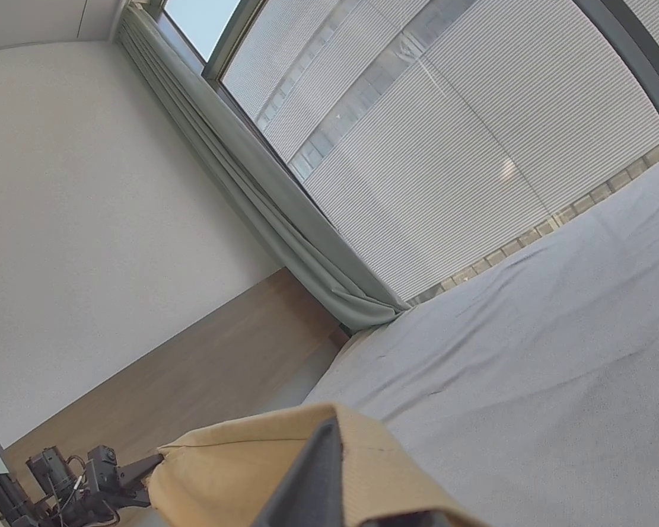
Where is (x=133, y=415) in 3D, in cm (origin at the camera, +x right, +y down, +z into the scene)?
(-61.7, 47.4, 81.2)

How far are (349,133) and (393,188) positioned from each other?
31.1 cm

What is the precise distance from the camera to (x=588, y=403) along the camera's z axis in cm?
29.2

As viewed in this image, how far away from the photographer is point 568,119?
31.86 inches

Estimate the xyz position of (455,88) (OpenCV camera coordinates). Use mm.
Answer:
(459, -647, 984)

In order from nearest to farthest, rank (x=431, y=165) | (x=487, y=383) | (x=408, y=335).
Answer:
(x=487, y=383) < (x=408, y=335) < (x=431, y=165)

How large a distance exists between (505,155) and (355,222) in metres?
0.704

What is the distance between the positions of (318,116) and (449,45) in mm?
640

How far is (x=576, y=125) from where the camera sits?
2.628 feet

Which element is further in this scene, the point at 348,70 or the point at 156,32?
the point at 156,32

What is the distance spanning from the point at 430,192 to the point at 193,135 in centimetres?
122.0

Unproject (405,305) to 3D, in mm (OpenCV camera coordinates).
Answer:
(335, 186, 1328)

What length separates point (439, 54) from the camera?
966mm

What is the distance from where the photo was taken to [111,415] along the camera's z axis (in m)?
0.777

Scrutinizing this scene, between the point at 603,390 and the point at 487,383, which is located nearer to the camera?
the point at 603,390

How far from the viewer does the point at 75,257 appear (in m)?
0.980

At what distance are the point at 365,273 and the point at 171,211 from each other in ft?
3.059

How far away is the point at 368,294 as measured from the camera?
1340mm

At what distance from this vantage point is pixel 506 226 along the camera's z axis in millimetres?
1057

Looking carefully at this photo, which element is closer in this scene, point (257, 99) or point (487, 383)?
point (487, 383)

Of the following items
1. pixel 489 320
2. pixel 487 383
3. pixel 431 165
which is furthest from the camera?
pixel 431 165

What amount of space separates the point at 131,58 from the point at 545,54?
7.708 ft

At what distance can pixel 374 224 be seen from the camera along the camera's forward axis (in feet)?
4.447
